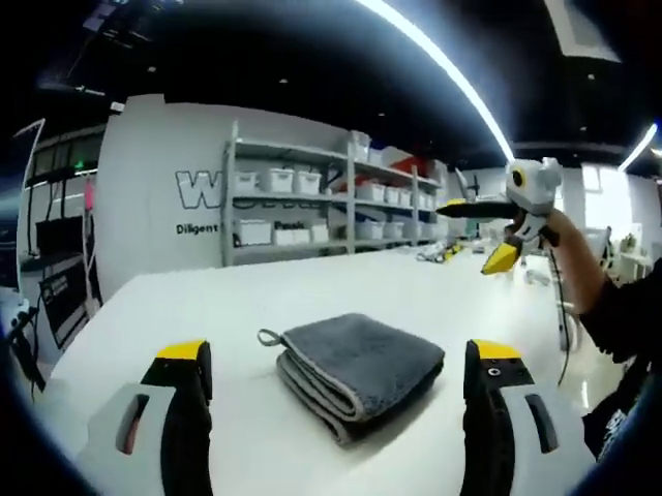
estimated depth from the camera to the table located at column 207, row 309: 47 centimeters
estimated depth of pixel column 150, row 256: 188 centimeters
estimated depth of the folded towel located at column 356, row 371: 20 centimeters
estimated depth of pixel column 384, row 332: 29 centimeters
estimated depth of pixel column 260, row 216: 274 centimeters
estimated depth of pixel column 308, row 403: 20 centimeters
